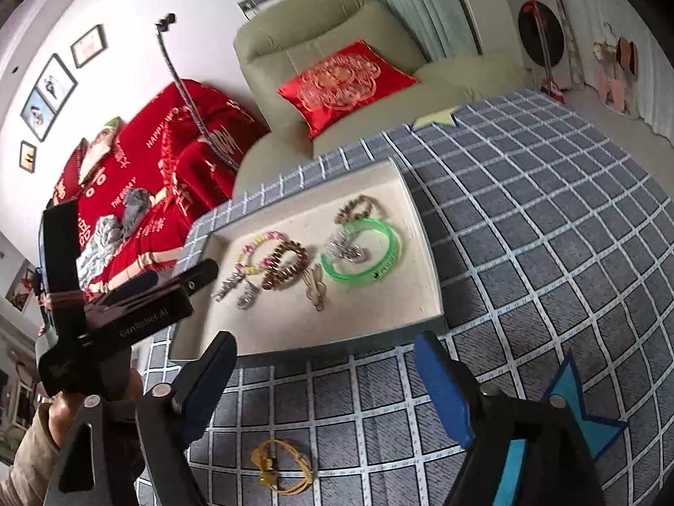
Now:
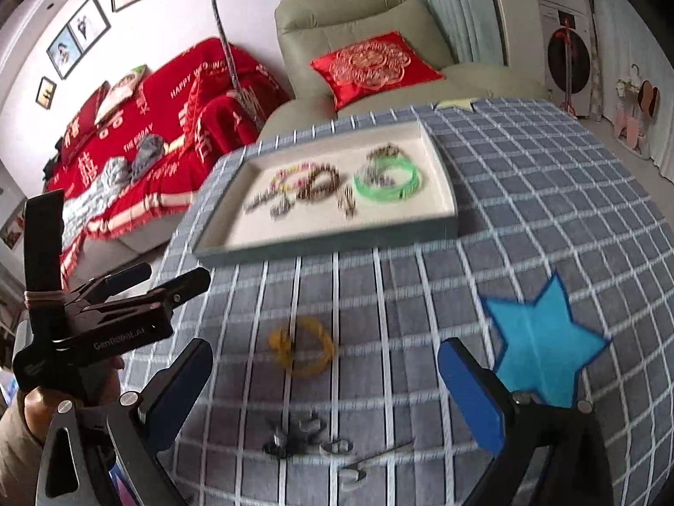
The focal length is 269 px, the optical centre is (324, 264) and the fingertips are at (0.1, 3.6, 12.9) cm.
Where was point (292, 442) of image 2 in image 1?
out of view
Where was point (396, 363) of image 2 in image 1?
[377, 487]
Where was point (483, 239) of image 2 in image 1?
[480, 324]
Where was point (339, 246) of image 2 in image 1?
[309, 357]
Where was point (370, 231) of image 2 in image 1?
[343, 342]
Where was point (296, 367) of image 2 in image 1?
[279, 484]
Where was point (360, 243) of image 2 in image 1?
[334, 352]
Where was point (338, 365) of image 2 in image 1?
[319, 486]
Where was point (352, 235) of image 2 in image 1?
[324, 347]
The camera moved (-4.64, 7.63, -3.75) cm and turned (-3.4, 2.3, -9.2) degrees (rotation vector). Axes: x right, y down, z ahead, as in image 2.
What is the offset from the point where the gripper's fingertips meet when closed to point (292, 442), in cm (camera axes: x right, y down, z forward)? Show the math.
Same point in image 1: out of view, so can't triangulate
Depth by eye ≈ 16.5 cm
Right of the camera ≈ -2.3 cm
Down from the camera ≈ 13.1 cm
From the fingertips = (right, down, depth) - fingertips = (-2.3, 13.1, 16.5) - (0.1, 3.6, 12.9) = (-2.4, 9.5, 3.6) cm
Between the fingers? no
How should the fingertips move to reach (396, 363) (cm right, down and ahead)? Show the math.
Same point in image 1: (377, 487)
Lens distortion: too large to triangulate
Depth by eye ≈ 18.0 cm
Right of the camera ≈ 5.3 cm
Down from the camera ≈ 7.1 cm
From the fingertips = (right, down, depth) - fingertips = (5.3, 7.1, 18.0) - (0.1, 3.6, 12.9) = (5.2, 3.5, 5.1) cm
Between the fingers? no
